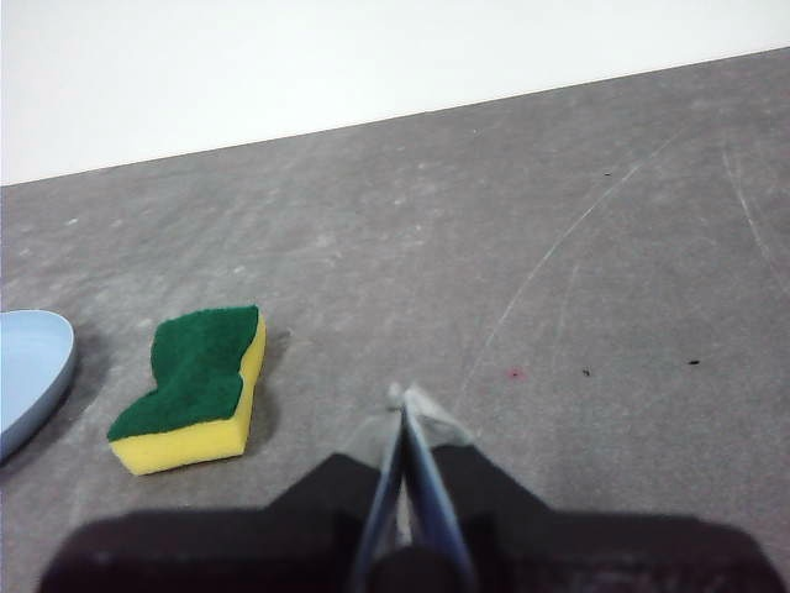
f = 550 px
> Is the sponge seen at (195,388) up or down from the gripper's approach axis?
down
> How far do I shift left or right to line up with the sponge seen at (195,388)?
11.2 cm to the left
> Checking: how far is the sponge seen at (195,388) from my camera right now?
roughly 30.0 cm
